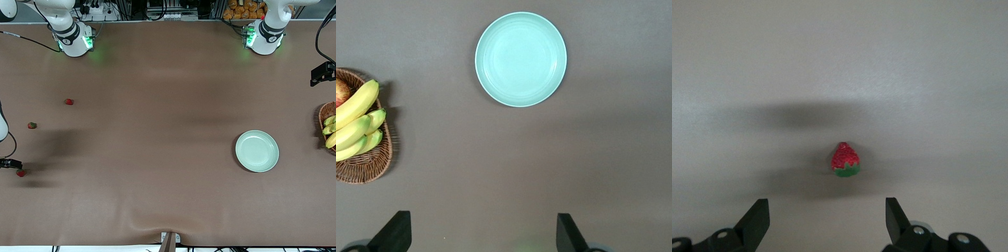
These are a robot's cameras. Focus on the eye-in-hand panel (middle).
For a two-finger grasp, how wide is the plate at (521,58)? [centimeters] Leave out the unit.
Answer:
19.9
How far from the camera would you say the plate at (521,58) is? [centimeters] Leave out the unit.
Answer:
55.5
